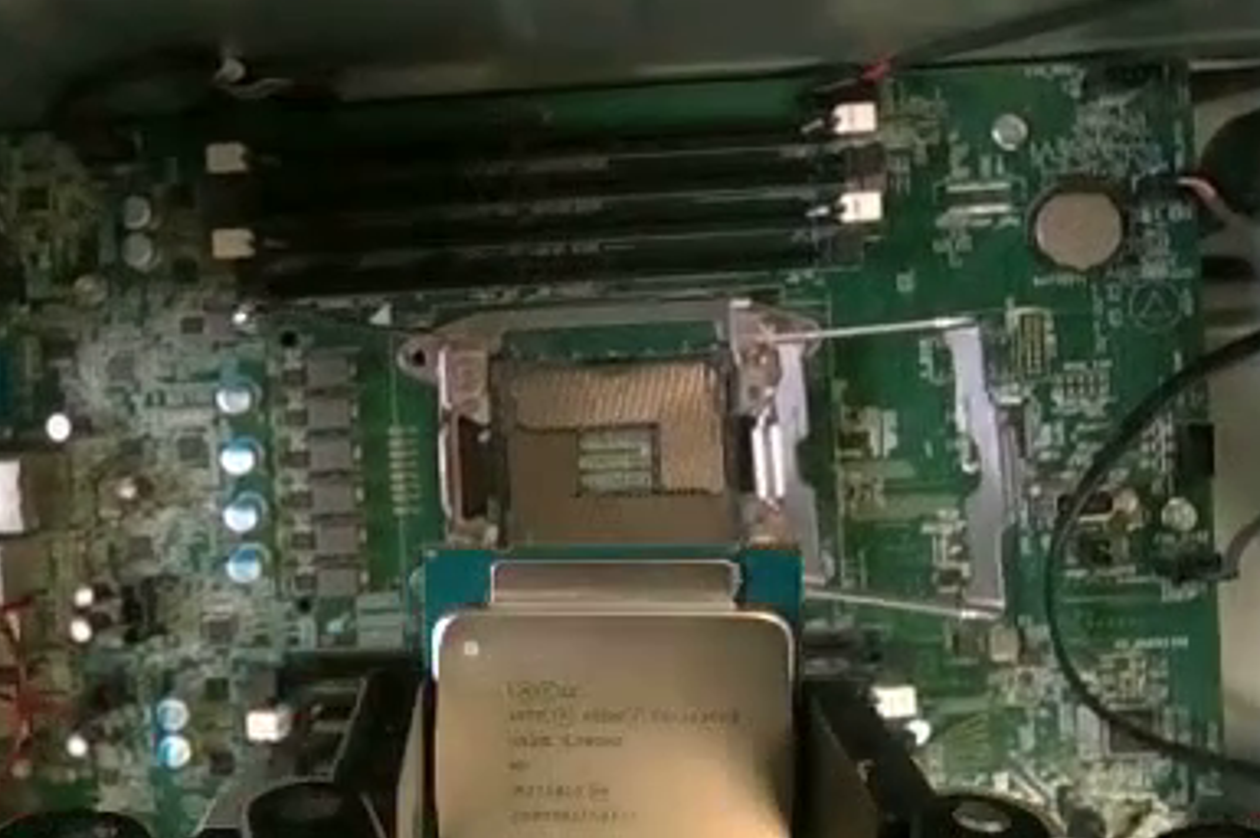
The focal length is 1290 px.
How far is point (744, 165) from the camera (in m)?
0.313
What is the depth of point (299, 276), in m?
0.320
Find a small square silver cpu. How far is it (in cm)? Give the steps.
Location: (616, 747)
Edge pixels: (436, 767), (790, 767)
Size in pixels = 790 − 436 = 354 px
True size ≈ 3.8 cm
Distance = focal length × true size / size in pixels = 1290 × 3.8 / 354 = 13.8 cm
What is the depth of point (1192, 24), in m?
0.287
